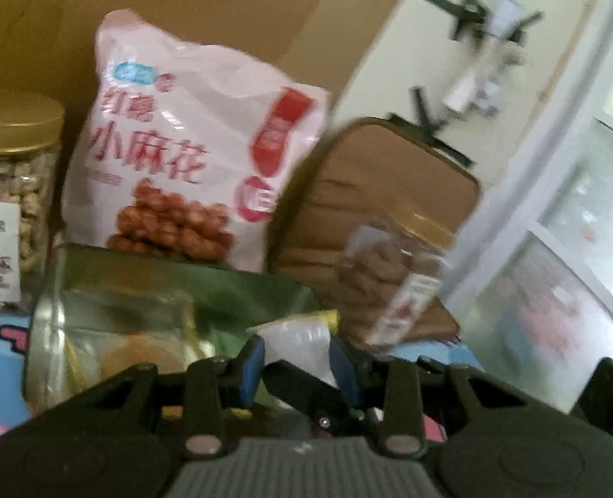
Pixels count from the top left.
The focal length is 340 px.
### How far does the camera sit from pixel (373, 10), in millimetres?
290 mm

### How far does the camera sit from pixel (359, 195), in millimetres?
428 mm

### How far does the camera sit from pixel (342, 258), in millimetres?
396 mm

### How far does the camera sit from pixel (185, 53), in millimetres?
227 mm

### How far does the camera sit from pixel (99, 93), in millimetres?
201 mm

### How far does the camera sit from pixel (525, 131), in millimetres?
533 mm

